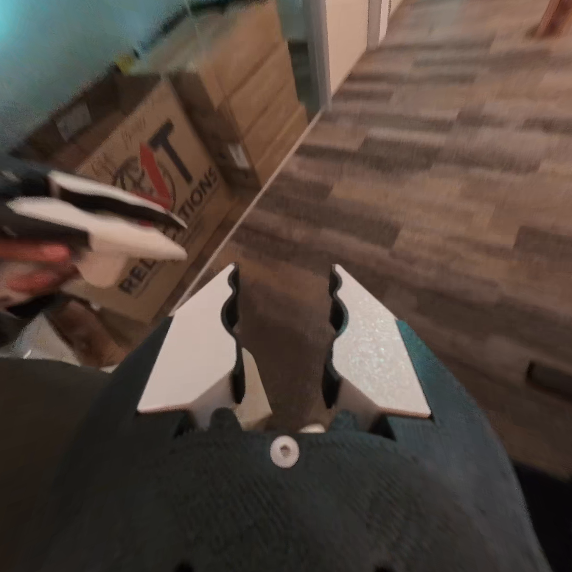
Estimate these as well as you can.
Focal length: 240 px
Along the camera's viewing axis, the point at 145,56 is 4.6 feet out.
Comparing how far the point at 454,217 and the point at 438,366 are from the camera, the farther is the point at 454,217.
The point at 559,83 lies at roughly 5.1 feet from the camera.
